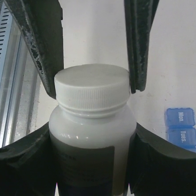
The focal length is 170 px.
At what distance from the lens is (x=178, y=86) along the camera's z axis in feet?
0.958

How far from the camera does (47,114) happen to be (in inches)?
12.26

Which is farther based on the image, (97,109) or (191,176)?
(97,109)

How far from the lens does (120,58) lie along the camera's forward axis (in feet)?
1.055

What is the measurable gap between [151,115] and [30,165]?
243mm

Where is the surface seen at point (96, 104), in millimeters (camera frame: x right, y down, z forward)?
(-1, 3, 75)

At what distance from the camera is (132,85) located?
88mm

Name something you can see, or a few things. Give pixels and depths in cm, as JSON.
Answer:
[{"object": "white pill bottle", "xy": [92, 128], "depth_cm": 8.1}, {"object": "ribbed white cap", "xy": [91, 91], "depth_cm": 7.3}]

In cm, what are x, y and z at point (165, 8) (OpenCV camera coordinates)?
(13.3, -17.5, 33.7)

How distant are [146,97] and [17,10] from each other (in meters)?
0.252

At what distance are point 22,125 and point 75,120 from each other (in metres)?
0.269

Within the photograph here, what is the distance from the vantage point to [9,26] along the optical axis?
1.271 feet

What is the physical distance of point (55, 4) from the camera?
0.349ft

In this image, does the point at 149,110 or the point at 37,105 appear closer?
the point at 149,110

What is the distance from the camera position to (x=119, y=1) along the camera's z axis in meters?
0.358

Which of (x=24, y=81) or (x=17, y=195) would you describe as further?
(x=24, y=81)

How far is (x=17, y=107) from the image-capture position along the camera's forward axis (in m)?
0.328

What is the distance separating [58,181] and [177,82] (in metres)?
0.256
